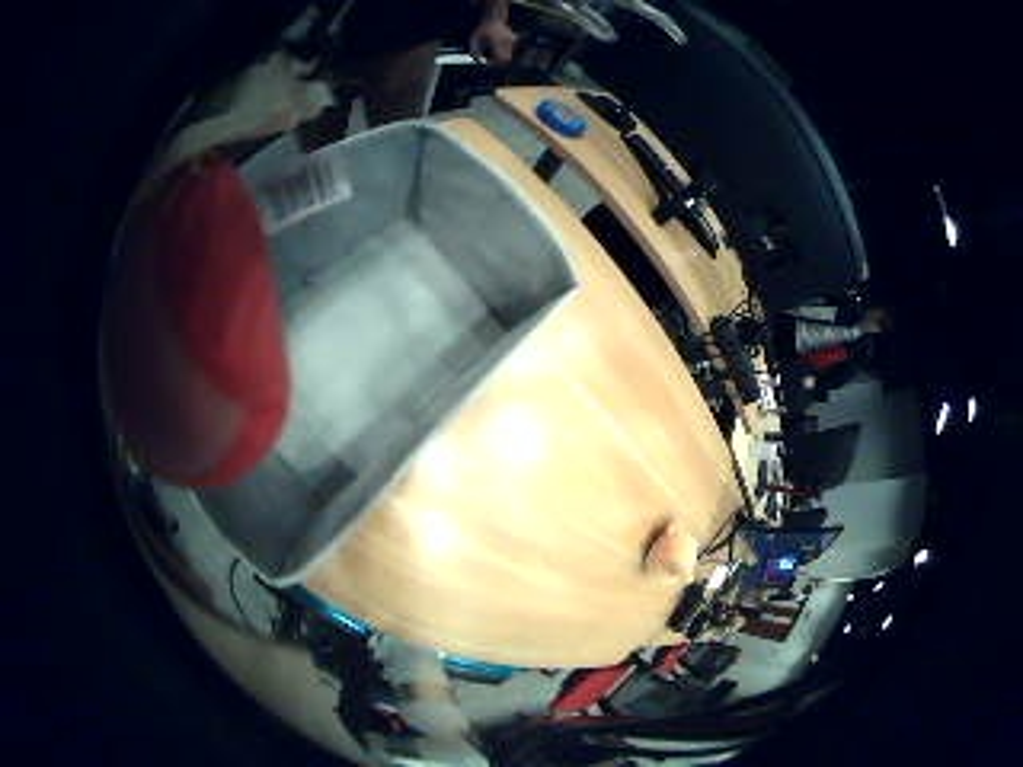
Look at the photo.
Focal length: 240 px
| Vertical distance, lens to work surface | 306 mm |
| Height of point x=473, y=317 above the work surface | 15 mm |
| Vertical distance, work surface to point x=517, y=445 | 0 mm |
